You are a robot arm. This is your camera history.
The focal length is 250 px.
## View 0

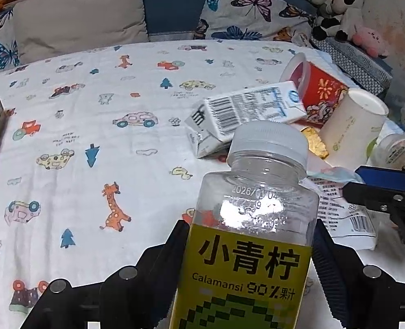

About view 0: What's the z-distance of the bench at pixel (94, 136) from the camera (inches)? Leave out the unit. 10.6
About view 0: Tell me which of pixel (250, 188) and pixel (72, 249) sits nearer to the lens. pixel (250, 188)
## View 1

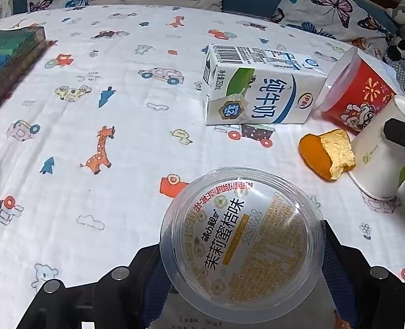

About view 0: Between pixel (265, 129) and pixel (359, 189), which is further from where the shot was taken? pixel (359, 189)
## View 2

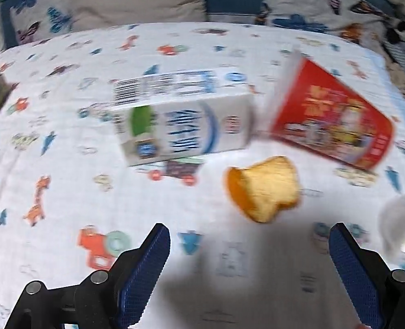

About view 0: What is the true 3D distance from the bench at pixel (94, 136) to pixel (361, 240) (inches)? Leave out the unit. 11.1
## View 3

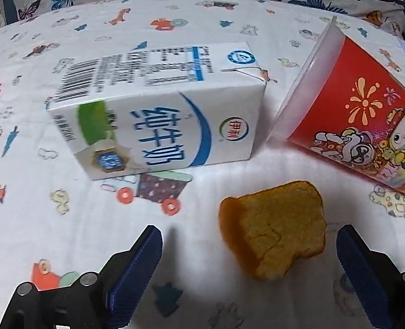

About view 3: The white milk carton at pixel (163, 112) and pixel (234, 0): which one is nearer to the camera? white milk carton at pixel (163, 112)
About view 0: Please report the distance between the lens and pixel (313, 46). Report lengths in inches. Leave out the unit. 45.8
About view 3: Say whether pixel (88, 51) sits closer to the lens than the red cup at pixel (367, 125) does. No
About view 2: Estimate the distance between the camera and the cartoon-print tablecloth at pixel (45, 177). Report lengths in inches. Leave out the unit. 8.4
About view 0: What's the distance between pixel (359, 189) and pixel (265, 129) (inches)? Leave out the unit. 4.1
